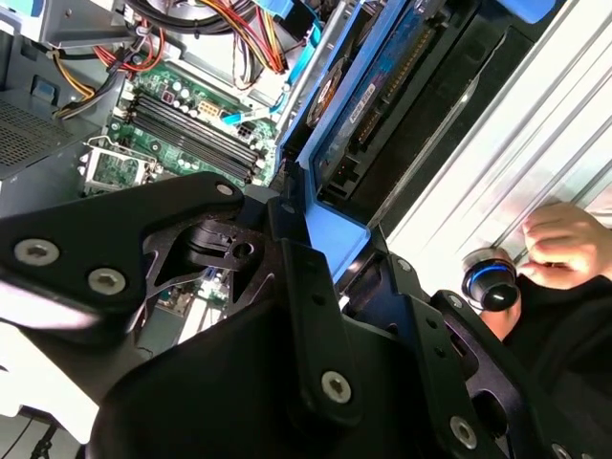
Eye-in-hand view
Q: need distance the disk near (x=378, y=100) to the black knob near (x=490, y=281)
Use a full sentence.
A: In the real scene, the disk and the black knob are separated by 39.1 centimeters, point to point.
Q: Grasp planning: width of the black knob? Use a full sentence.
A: To grasp the black knob, the gripper must open about 6.3 centimeters.
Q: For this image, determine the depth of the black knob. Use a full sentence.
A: By my estimate, the black knob is 44.7 centimeters from the camera.
